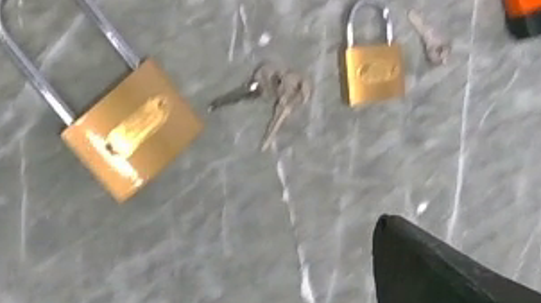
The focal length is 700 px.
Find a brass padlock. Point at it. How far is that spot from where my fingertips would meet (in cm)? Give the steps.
Where the fingertips would meet: at (174, 228), depth ≈ 14.9 cm
Brass padlock: at (373, 67), depth ≈ 38.3 cm
Forward = object depth - fingertip depth = 38.3 - 14.9 = 23.4 cm
Right of the fingertips ≈ 10.0 cm
Down from the fingertips ≈ -6.0 cm
Total distance = √(forward² + right² + down²) = √(23.4² + 10.0² + (-6.0)²) = 26.1 cm
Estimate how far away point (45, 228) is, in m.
0.33
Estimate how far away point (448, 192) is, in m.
0.42
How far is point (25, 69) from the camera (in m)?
0.32
